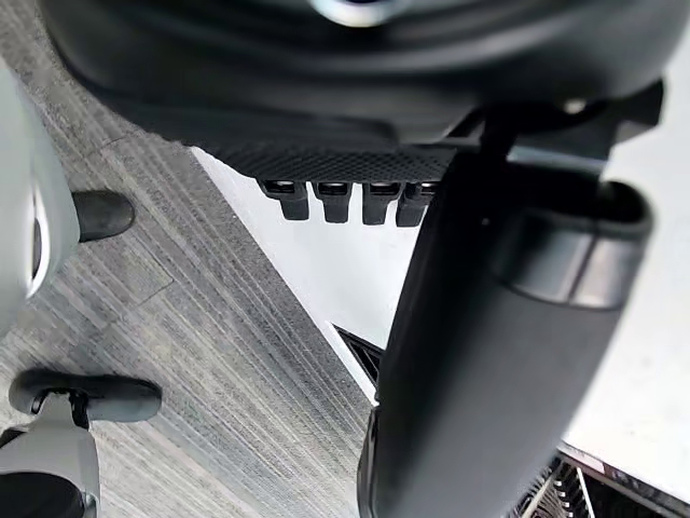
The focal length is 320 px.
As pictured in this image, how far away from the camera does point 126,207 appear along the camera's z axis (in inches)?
19.04

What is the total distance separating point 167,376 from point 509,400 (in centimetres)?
63.6

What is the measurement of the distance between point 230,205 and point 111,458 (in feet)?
1.506

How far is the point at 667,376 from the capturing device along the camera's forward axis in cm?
13.2

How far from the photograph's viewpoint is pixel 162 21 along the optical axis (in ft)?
0.125

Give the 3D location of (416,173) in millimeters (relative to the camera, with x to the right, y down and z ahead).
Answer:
(14, -26, 79)

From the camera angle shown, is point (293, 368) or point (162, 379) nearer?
point (162, 379)

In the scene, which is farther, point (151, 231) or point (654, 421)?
point (151, 231)

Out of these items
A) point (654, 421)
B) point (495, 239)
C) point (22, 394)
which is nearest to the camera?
point (495, 239)

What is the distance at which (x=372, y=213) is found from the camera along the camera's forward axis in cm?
14.4

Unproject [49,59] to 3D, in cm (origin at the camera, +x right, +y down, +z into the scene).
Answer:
(-42.1, -29.5, 42.1)

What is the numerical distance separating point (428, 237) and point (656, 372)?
0.496 feet

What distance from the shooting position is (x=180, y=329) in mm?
552

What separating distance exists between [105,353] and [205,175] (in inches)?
12.66

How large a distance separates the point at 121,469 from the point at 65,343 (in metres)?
0.234

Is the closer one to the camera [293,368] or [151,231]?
[151,231]

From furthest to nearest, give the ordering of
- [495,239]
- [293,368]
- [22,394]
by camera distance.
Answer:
[293,368], [22,394], [495,239]

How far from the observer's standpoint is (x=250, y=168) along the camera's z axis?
81 mm

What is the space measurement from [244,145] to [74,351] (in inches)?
23.57

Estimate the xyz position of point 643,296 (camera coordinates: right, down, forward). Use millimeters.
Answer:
(103, 7, 118)

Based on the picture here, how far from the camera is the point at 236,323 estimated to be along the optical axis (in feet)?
1.962

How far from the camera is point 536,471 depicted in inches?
2.02

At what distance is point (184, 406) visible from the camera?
1.882ft
